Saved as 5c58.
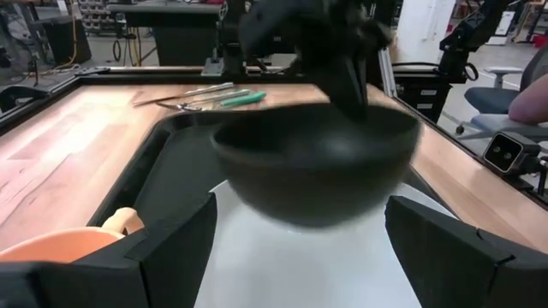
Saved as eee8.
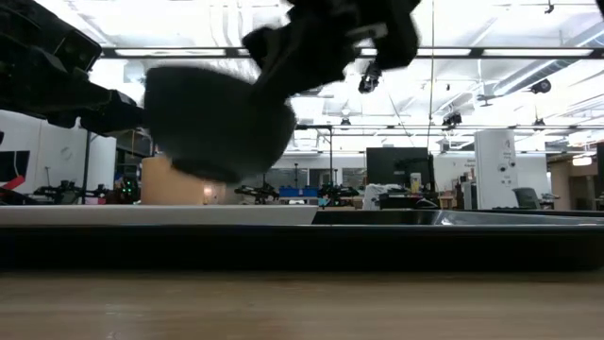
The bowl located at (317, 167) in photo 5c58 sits 142 mm from the camera.
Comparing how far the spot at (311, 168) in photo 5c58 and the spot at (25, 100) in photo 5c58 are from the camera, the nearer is the spot at (311, 168) in photo 5c58.
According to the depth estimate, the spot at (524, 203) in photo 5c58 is 337 mm from the camera.
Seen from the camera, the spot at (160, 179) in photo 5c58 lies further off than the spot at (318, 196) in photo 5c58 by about 219 mm.
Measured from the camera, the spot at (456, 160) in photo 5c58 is 428 mm away.
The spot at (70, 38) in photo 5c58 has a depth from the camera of 3264 mm.
